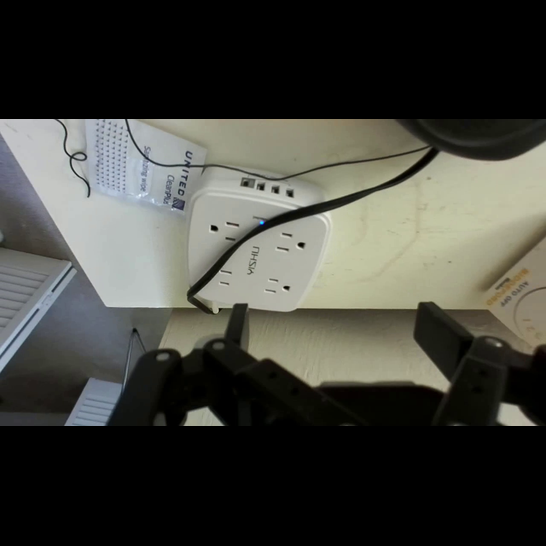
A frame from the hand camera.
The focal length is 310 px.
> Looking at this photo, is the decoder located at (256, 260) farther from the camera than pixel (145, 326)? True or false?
False
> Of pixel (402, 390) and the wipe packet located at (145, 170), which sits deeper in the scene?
The wipe packet located at (145, 170)
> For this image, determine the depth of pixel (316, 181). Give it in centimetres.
23.4 cm
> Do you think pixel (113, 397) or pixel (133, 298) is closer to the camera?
Pixel (133, 298)
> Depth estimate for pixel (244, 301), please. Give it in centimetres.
32.5 cm
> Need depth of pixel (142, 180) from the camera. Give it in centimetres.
23.9 cm
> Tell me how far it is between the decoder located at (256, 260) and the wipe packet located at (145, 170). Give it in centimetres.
11.5 cm
